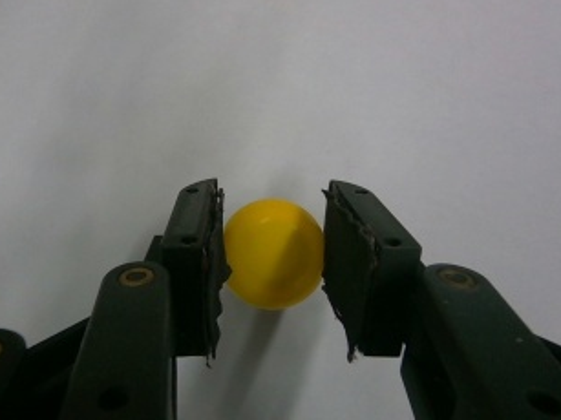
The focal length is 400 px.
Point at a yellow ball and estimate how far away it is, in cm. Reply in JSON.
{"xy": [273, 254], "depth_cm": 9.0}
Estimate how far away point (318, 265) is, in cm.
9.3
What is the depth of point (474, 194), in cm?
13.9
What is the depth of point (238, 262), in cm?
9.0
